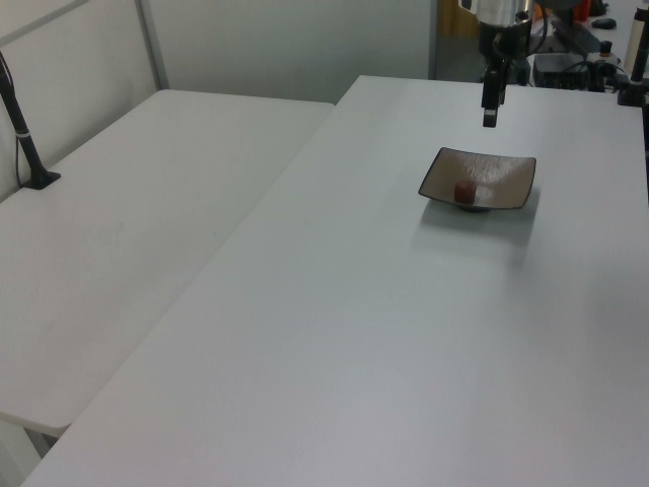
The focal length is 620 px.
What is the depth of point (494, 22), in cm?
96.6
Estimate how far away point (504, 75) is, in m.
1.028
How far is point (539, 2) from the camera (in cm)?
85.8
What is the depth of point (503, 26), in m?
0.975
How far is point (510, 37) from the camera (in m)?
0.978
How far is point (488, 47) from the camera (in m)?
1.000
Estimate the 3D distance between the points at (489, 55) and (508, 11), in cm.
7.7
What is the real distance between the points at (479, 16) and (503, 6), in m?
0.050
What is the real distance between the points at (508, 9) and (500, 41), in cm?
5.2
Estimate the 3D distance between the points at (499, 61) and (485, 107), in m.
0.075
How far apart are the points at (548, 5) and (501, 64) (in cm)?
15.8
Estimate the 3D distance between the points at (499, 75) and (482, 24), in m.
0.095
